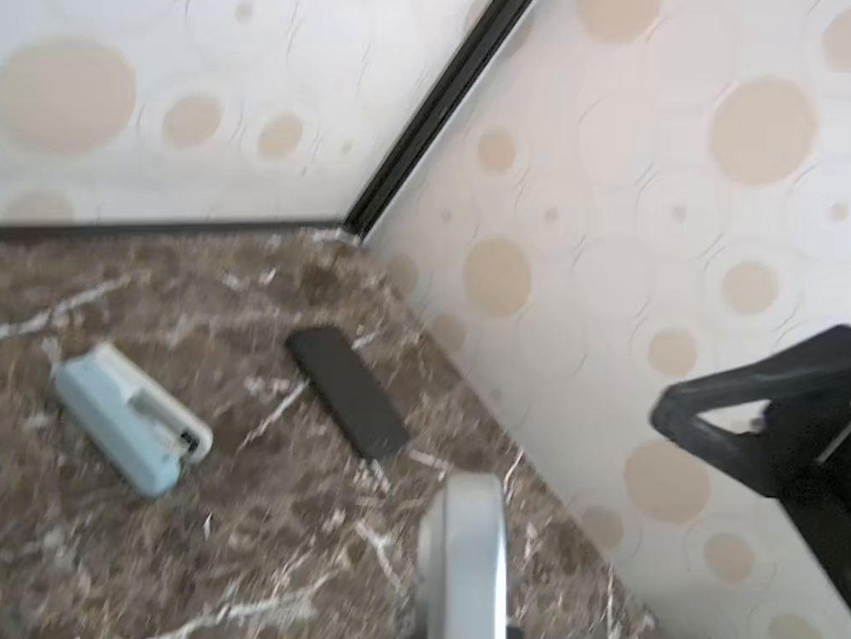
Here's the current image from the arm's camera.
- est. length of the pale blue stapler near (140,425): 4.0 inches
